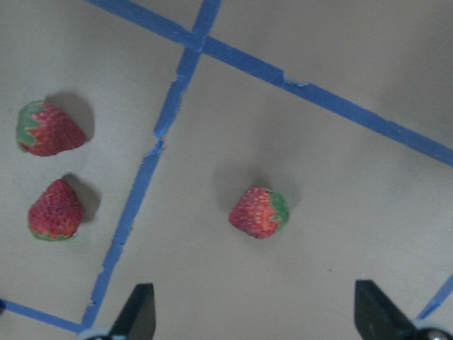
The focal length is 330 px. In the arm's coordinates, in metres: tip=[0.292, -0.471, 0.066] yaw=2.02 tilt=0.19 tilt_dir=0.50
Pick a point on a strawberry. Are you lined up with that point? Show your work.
Strawberry: pixel (260, 214)
Going straight down, the gripper lands at: (244, 223)
Gap right in the image ≈ 0.008 m
Gap up in the image ≈ 0.019 m
Image right, in the arm's axes = (cos(yaw), sin(yaw)) = (cos(2.02), sin(2.02)) = (-0.434, 0.901)
Image up, in the arm's axes = (-sin(yaw), cos(yaw)) = (-0.901, -0.434)
Move = gap right × image right + gap up × image up = 0.008 × (-0.434, 0.901) + 0.019 × (-0.901, -0.434) = (-0.021, -0.001) m
Target = tip + move = (0.292, -0.471) + (-0.021, -0.001) = (0.271, -0.472) m
Length of the move = √((-0.021)² + (-0.001)²) = 0.021 m
Lined up (within 0.02 m)? 0.021 ≥ 0.02, so no
